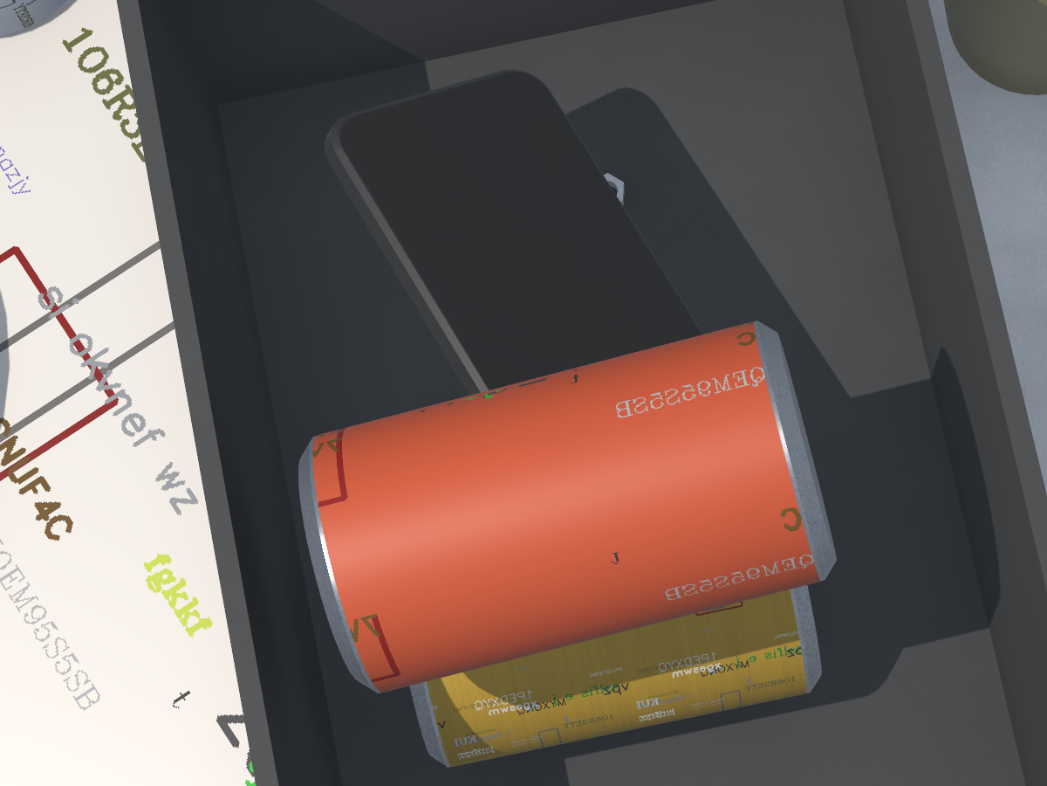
Prompt: Which object has the greater depth, the can located at (564, 508) or point (848, 54)?
Response: point (848, 54)

Prompt: What distance is point (471, 263) from the camera at? Use inches.
Response: 38.5 in

Prompt: What is the distance between the camera and point (670, 735)? Use inches.
Response: 41.3 in

Prompt: I want to know how far point (745, 20) is from the camera. Use inches.
Response: 43.3 in

Prompt: how far point (303, 10) from the can located at (564, 508)
Use inches.
Response: 8.9 in

Prompt: depth from camera for point (717, 623)
Use inches.
Response: 38.8 in

Prompt: From where this photo was taken, how far away is point (303, 10)? Use inches.
Response: 41.2 in

Prompt: Determine whether point (958, 601) is located at a distance greater than 21 in from the camera.
Response: yes

